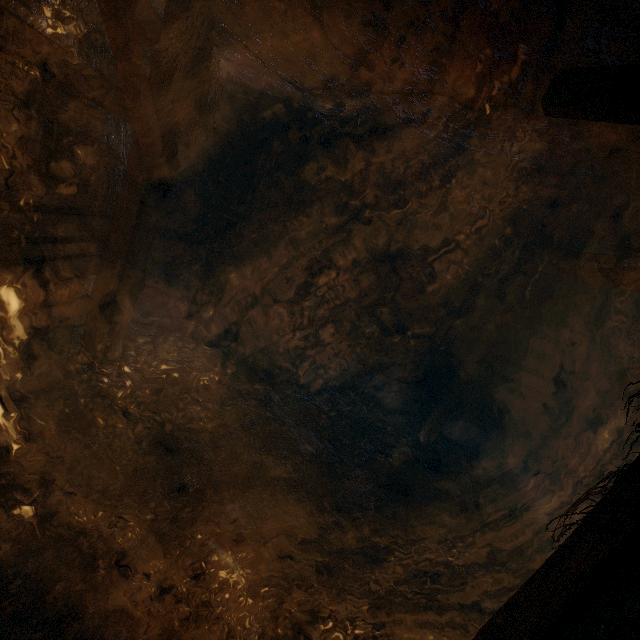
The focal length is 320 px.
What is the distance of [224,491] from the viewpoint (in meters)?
3.34

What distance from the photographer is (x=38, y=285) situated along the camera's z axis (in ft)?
10.4

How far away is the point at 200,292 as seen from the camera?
6246 millimetres

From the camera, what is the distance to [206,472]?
11.4 ft

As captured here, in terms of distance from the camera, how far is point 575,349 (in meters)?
6.18

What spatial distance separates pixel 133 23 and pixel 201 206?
3273 mm

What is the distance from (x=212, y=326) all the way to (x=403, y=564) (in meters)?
4.89

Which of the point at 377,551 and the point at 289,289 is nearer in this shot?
the point at 377,551

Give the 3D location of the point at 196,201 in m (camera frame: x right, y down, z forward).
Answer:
(-2.18, -2.09, 5.66)

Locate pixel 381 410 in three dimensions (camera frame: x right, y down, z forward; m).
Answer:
(1.32, 1.94, 6.86)

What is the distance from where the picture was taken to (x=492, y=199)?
4.56m

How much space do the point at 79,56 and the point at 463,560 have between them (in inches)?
275

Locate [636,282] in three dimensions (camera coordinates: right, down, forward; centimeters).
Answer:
(323, -38, 327)

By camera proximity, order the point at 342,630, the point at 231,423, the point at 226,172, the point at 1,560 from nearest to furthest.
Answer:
the point at 1,560 < the point at 342,630 < the point at 231,423 < the point at 226,172

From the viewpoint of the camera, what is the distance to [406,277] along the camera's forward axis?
5887 mm

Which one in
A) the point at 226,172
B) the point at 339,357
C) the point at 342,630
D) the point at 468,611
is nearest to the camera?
the point at 342,630

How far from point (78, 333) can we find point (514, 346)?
7.76 m

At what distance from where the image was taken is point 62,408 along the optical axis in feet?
11.5

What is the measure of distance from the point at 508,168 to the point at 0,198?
204 inches

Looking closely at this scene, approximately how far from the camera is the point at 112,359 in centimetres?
463

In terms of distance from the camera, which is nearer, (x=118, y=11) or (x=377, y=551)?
(x=118, y=11)

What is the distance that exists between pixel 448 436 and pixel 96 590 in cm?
653
